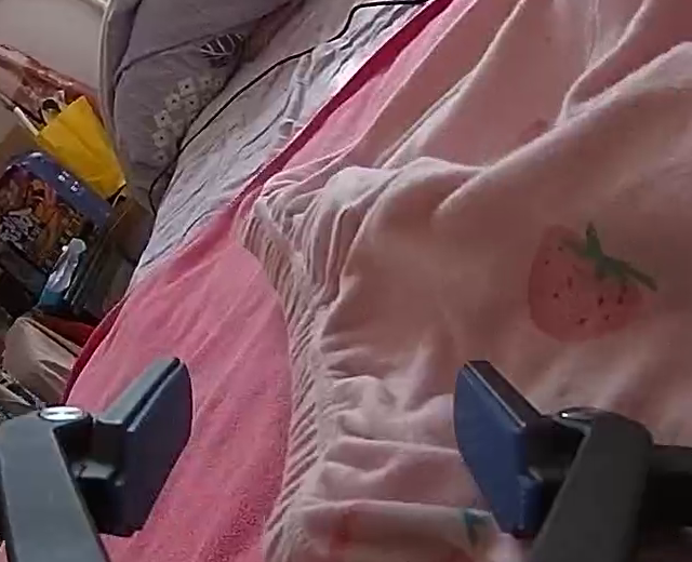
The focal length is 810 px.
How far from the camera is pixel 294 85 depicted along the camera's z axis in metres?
0.736

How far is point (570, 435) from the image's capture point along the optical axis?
0.105 metres

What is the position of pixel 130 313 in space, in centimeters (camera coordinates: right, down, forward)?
(-14.6, 2.4, 53.7)

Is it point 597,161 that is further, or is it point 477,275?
point 477,275

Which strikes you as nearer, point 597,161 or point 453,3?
point 597,161

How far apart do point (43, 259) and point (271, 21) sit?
1239mm

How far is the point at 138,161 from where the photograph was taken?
1109 millimetres

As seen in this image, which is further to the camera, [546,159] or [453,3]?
[453,3]

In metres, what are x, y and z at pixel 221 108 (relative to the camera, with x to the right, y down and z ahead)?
(-0.158, -0.216, 0.995)

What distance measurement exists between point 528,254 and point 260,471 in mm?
129

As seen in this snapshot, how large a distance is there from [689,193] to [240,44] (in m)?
1.037

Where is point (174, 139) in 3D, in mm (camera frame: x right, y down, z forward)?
(-236, -192, 1083)

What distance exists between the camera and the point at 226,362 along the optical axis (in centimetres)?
36.3

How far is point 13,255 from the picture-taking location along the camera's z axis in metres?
1.844

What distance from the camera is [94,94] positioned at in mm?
2510

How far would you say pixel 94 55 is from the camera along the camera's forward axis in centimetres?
251.3

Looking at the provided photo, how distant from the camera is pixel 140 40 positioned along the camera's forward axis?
43.13 inches

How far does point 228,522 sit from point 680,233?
0.168m

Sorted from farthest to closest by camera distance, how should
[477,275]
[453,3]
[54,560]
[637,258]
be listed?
[453,3] > [477,275] > [637,258] > [54,560]

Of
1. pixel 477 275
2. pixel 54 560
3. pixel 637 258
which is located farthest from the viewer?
pixel 477 275

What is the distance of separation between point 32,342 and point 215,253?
1.358 meters

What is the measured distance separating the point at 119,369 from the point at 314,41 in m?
0.480

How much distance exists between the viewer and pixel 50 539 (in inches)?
3.12
